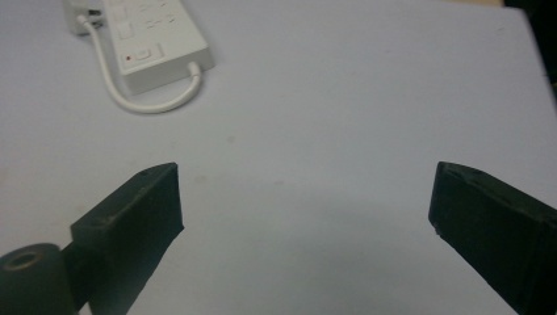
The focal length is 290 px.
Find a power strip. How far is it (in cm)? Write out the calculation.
Location: (159, 42)
Edge pixels: (115, 48), (193, 22)
Size in the image = √((193 - 115)² + (48 - 22)²) = 82 px
True size ≈ 9.3 cm
Depth = focal length × true size / size in the image = 290 × 9.3 / 82 = 32.9 cm
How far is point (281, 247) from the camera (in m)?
0.182
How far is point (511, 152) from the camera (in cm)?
22.0
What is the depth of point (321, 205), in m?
0.200
